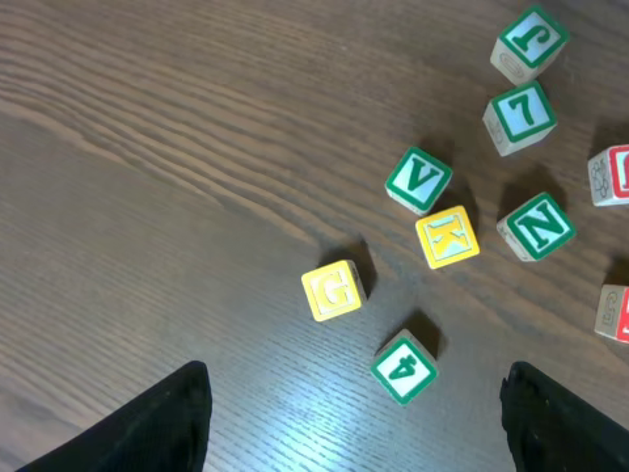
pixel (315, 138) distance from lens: 29.7 centimetres.
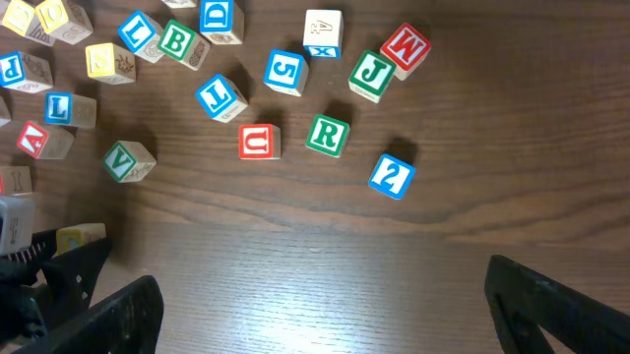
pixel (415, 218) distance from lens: 29.0 centimetres.
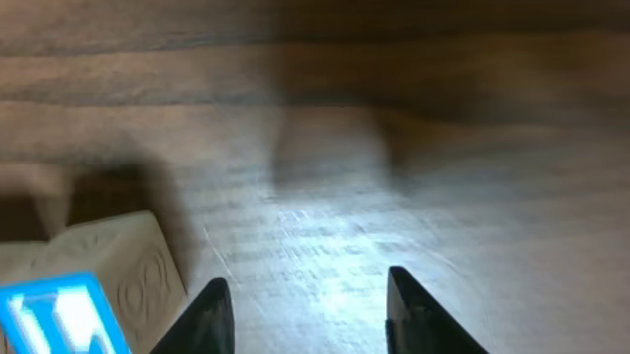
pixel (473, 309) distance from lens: 12.6 centimetres.
